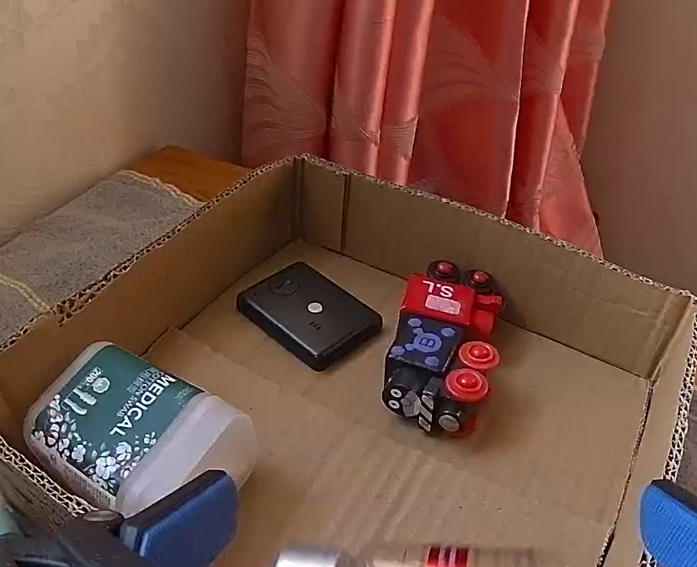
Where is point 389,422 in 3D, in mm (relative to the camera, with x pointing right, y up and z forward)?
(19, -67, 297)

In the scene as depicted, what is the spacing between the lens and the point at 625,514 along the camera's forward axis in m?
0.24

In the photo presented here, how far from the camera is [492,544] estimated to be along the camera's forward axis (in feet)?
0.80

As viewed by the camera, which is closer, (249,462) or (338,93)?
(249,462)

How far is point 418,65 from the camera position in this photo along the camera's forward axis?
1.765 feet

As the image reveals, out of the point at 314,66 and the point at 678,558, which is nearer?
the point at 678,558

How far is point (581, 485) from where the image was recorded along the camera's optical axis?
268 millimetres

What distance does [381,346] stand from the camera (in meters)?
0.34

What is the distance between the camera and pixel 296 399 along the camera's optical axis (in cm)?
30.3

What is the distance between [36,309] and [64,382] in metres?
0.13

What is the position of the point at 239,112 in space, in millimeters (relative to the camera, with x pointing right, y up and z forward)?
(-114, 174, 620)

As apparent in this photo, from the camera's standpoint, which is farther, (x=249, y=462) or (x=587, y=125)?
(x=587, y=125)

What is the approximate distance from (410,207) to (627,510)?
0.20 meters

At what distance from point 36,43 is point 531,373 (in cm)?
39.7

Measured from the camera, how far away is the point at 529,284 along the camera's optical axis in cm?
33.9

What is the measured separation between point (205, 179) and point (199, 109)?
0.12 metres

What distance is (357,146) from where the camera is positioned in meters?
0.55

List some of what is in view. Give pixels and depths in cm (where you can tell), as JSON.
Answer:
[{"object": "black case", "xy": [309, 316], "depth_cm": 33.6}, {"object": "toy train", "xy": [442, 352], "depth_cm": 29.3}, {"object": "cardboard box", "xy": [669, 382]}, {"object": "green medical tub", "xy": [126, 424], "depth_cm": 23.1}]
